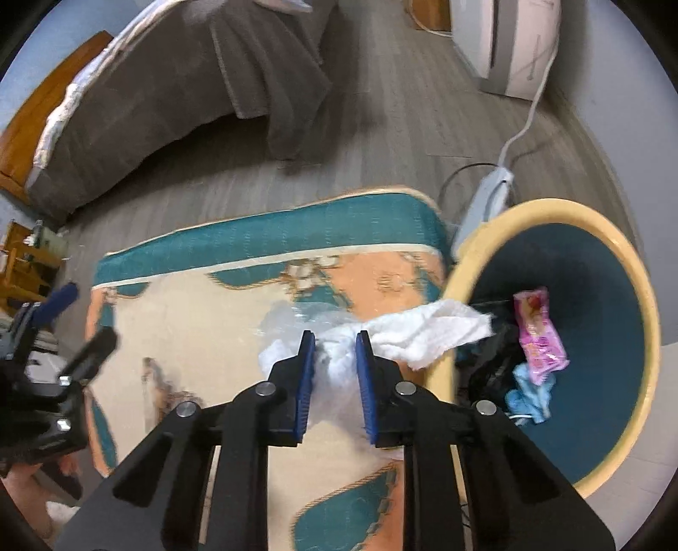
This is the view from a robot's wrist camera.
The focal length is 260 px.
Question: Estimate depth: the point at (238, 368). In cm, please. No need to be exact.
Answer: 21 cm

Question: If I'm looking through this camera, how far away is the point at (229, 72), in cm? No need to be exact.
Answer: 36 cm

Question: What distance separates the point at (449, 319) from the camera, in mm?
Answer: 137 mm

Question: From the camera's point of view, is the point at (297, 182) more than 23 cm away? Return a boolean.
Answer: true

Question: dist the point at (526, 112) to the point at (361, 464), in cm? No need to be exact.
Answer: 89 cm

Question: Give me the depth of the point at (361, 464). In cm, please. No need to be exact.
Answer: 15 cm

